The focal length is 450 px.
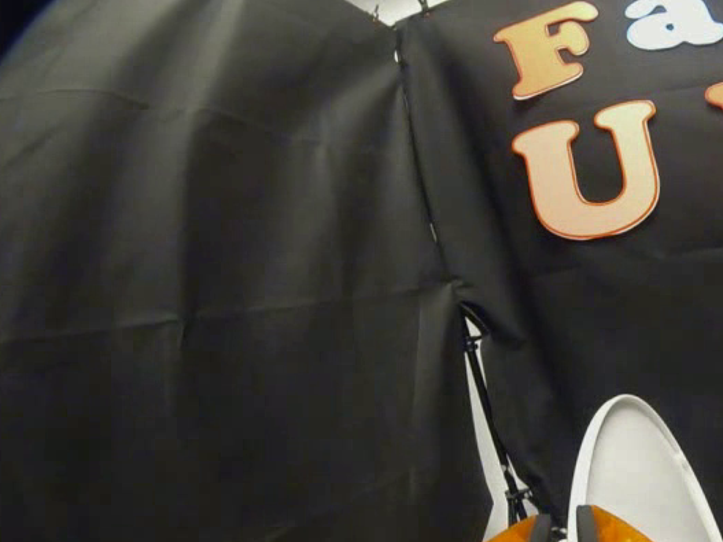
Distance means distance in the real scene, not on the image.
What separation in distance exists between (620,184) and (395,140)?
60.0 cm

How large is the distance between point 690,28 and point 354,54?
87.2 centimetres

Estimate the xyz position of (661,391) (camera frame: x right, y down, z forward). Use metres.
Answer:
(0.649, 0.304, 0.792)

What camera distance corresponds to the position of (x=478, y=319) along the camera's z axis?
3.750 feet

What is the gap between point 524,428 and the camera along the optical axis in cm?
109.7

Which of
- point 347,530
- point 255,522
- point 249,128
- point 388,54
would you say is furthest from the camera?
point 388,54

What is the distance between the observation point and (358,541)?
712mm

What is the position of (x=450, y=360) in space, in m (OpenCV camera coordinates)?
(0.216, 0.252, 1.078)

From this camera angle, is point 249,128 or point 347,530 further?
point 249,128

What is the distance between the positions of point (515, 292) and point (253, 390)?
2.348 feet

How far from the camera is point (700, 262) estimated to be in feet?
2.374

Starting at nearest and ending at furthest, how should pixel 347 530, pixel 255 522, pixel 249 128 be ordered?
pixel 255 522, pixel 347 530, pixel 249 128

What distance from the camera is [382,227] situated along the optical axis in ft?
3.456

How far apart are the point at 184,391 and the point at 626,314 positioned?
0.896m

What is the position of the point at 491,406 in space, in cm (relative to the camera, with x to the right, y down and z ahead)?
(33.7, 42.0, 112.1)

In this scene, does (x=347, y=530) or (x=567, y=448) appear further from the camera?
(x=567, y=448)

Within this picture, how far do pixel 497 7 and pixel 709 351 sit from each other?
1269 mm

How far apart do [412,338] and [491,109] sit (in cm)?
71.1

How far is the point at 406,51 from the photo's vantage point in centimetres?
130.6

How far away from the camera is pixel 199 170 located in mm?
767

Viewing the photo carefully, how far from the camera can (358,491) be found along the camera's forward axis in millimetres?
765

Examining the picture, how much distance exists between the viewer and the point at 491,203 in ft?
3.722

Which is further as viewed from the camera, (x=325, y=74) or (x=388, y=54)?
(x=388, y=54)
